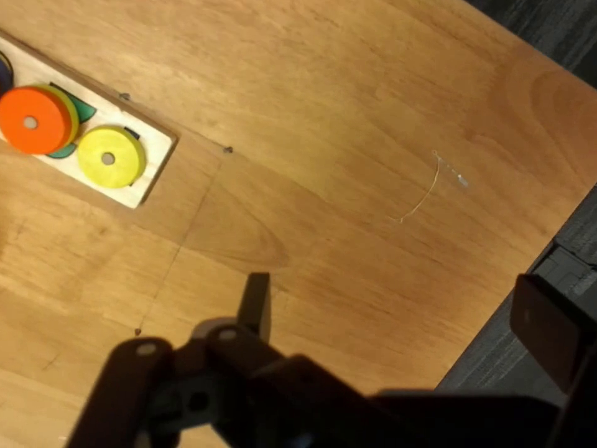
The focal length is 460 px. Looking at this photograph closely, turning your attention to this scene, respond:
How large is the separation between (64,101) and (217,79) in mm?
86

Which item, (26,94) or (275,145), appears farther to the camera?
(275,145)

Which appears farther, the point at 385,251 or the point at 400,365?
the point at 400,365

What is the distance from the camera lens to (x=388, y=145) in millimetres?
294

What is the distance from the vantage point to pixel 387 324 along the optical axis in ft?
1.122

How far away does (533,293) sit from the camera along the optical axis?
145mm

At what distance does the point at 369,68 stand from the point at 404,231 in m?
0.111

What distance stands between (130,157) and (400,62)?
17.1 centimetres

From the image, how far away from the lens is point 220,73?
276 millimetres

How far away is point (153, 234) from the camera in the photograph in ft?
1.014

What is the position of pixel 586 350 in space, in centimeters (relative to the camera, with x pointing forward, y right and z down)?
(11.3, 7.3, 3.2)

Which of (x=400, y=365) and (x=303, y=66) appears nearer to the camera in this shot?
(x=303, y=66)

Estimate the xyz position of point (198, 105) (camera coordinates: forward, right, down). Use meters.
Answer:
(0.281, -0.061, -0.073)

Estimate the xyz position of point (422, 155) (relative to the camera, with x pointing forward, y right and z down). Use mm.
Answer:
(297, 81, -45)

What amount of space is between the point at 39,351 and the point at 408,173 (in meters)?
0.294

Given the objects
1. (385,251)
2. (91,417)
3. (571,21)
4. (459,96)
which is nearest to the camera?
(91,417)

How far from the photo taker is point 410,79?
280 millimetres

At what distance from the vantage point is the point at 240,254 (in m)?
0.317

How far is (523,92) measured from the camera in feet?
0.935

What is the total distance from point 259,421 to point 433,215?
242 millimetres

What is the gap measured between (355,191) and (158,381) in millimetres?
223

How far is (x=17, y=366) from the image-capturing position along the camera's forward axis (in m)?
0.342

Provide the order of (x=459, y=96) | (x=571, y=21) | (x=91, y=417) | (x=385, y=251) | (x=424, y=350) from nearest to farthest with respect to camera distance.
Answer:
1. (x=91, y=417)
2. (x=459, y=96)
3. (x=385, y=251)
4. (x=424, y=350)
5. (x=571, y=21)
